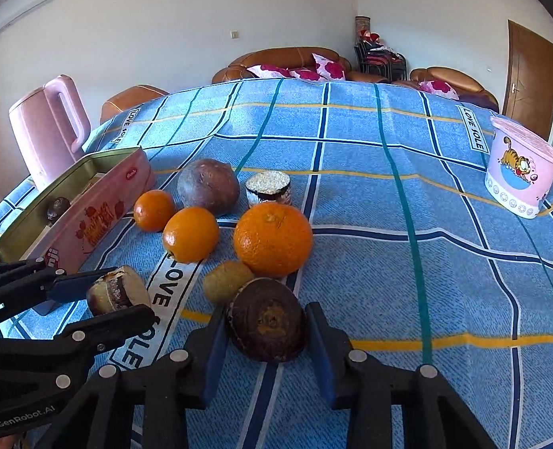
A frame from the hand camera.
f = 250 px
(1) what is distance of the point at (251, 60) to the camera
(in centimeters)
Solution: ~216.9 cm
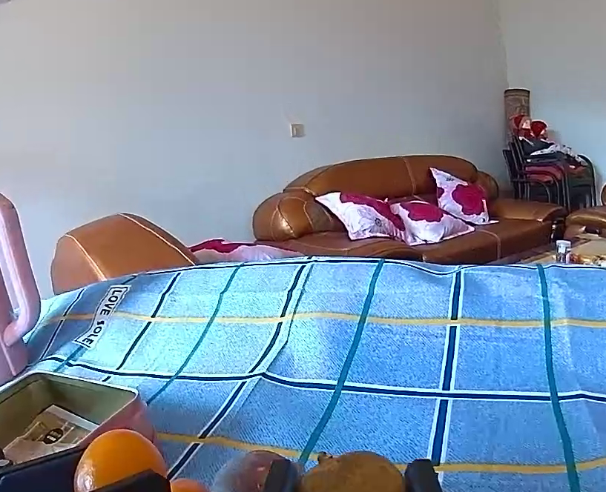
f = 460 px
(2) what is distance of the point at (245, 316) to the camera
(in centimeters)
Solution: ~43.5 cm
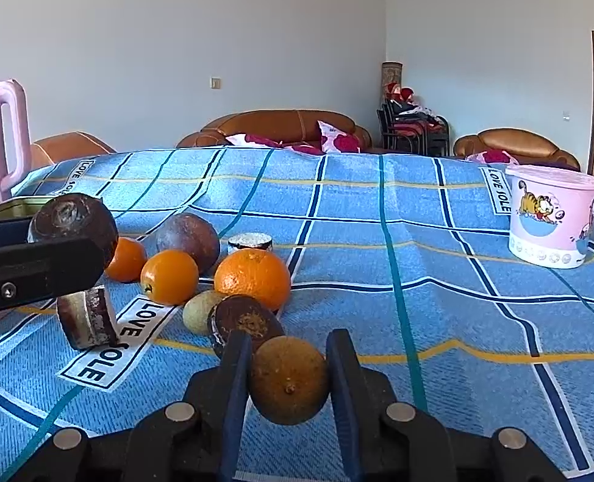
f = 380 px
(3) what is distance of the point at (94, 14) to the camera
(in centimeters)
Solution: ~191.6 cm
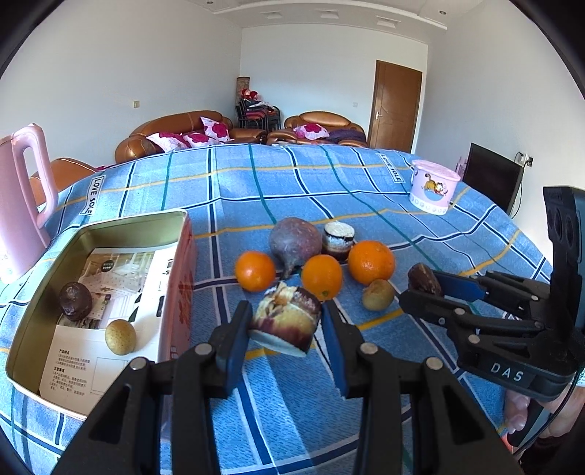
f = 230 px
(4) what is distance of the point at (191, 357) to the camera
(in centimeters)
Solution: ~7.0 cm
